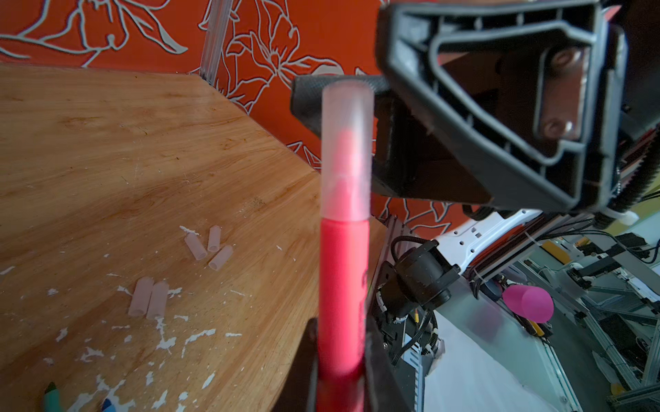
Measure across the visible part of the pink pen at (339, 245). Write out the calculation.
Physical span ≈ 1.3 cm
Edges: (320, 245), (368, 246)
Apparent span = sqrt((368 - 320)^2 + (246 - 245)^2) = 48 px
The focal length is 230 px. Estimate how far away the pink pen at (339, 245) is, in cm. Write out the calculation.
Distance from the camera = focal length * physical span / apparent span = 230 * 1.3 / 48 = 6.2 cm
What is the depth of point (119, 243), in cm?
28.6
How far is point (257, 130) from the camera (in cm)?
65.7
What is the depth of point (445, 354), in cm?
43.4
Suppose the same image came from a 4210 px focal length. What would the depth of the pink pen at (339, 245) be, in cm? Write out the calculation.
Distance from the camera = focal length * physical span / apparent span = 4210 * 1.3 / 48 = 114.0 cm
